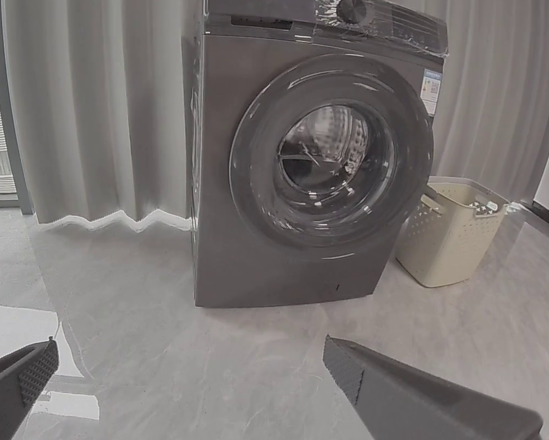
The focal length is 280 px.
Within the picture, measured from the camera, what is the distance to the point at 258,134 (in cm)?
56.6

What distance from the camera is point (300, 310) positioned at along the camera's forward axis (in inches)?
34.88

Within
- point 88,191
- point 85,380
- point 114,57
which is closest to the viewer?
point 85,380

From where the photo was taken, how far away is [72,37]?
2.224 feet

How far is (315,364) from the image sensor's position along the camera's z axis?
2.367 feet

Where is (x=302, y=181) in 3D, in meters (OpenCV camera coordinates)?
(0.075, -0.099, 0.749)

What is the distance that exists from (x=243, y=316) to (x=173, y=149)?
0.672 meters

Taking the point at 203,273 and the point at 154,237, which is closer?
the point at 203,273

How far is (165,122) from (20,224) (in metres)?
0.846

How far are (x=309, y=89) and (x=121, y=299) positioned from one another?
77.1cm

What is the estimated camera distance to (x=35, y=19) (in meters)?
0.599

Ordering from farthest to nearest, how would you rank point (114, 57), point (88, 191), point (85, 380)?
point (88, 191), point (114, 57), point (85, 380)

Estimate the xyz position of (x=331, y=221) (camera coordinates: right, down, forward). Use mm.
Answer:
(147, 4, 757)

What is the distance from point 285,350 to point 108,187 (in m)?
0.933

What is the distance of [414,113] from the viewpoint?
0.664 meters

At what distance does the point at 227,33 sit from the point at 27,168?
0.961 meters

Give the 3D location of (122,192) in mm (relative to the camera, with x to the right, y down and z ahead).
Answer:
(-640, -115, 1077)

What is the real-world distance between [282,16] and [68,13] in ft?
2.527

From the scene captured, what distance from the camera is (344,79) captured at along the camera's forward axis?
57.8 centimetres

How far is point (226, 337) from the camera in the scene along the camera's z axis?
2.432 ft

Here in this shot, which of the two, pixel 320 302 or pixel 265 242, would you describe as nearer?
pixel 265 242

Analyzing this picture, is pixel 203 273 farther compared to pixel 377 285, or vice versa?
pixel 377 285

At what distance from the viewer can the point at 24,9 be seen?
0.553 meters
